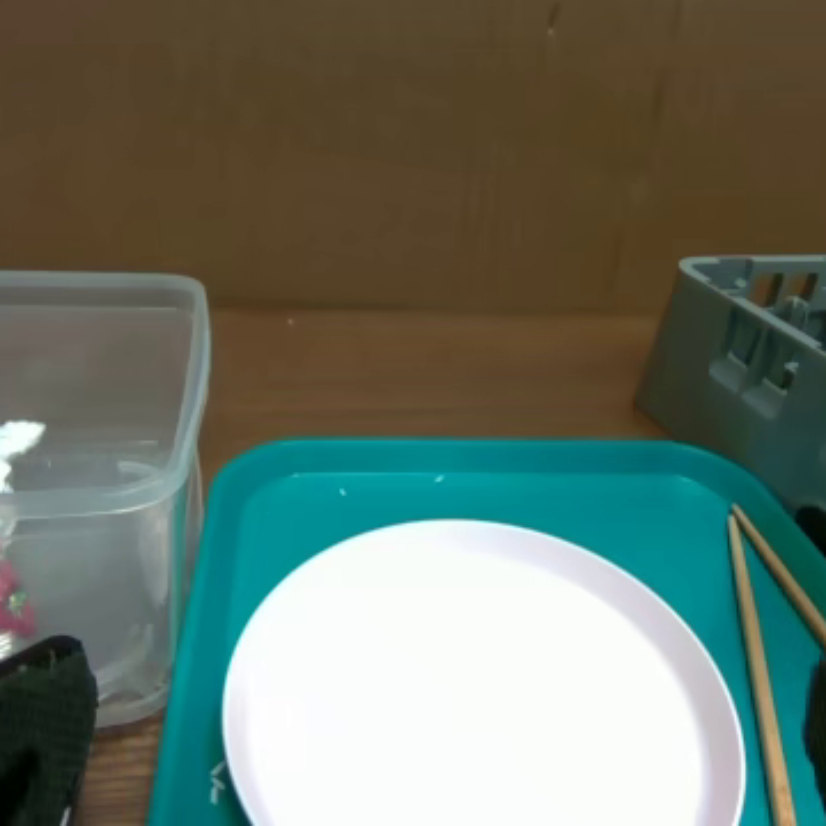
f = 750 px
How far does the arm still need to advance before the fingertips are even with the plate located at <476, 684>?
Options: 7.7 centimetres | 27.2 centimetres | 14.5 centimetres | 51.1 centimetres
14.5 centimetres
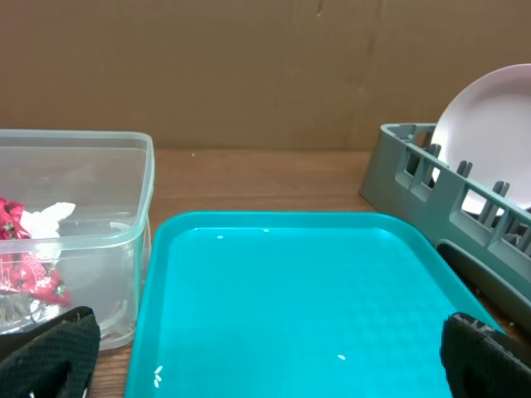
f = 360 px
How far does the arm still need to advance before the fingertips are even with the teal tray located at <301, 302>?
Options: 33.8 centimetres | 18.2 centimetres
18.2 centimetres
